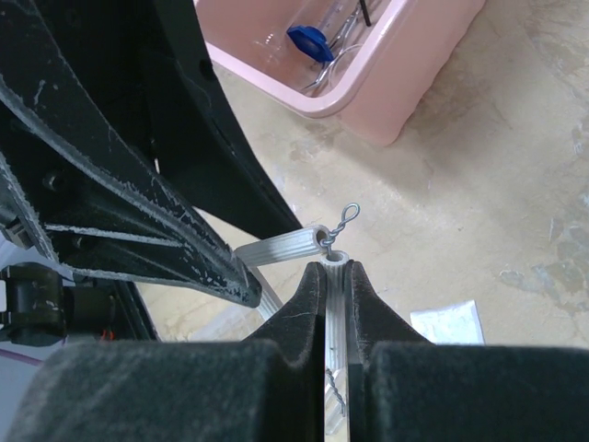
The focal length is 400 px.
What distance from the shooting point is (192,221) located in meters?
0.141

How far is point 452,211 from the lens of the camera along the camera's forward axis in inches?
14.13

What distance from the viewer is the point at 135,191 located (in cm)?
13.2

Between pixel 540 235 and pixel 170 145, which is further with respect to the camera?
pixel 540 235

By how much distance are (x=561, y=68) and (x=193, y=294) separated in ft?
1.532

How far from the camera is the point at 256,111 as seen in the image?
0.518 metres

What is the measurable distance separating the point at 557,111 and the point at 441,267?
17.0cm

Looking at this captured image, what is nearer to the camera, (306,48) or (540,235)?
(540,235)

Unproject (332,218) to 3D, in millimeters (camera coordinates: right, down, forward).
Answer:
(42, -2, 428)

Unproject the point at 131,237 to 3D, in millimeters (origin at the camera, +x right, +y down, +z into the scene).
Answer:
(-58, 6, 152)

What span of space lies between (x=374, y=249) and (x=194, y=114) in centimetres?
27.5

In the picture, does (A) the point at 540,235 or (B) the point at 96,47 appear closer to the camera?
(B) the point at 96,47

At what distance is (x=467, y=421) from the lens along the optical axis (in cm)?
2.9

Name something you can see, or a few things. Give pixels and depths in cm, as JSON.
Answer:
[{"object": "pink bin", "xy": [386, 100], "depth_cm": 33.1}]

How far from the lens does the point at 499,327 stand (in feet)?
1.045

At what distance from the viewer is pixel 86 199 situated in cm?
15.6

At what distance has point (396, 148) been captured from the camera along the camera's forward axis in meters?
0.402

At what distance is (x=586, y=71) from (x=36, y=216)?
401mm
